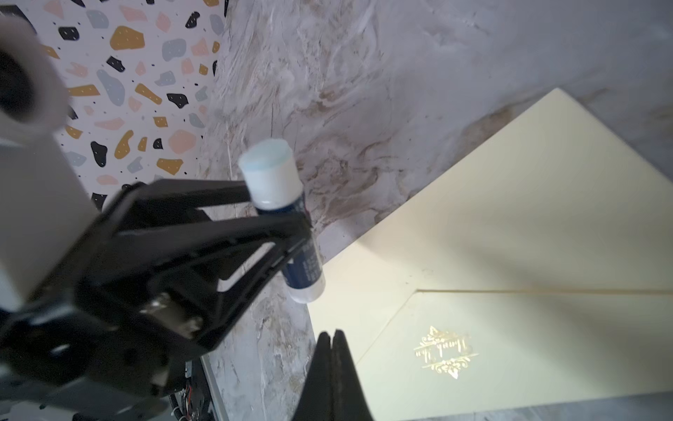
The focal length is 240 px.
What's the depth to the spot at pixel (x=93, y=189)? 52.9 centimetres
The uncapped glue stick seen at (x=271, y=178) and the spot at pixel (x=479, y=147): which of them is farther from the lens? the spot at pixel (x=479, y=147)
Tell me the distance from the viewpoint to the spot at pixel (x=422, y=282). 14.6 centimetres
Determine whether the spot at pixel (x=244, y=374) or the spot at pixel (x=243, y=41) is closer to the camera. the spot at pixel (x=244, y=374)
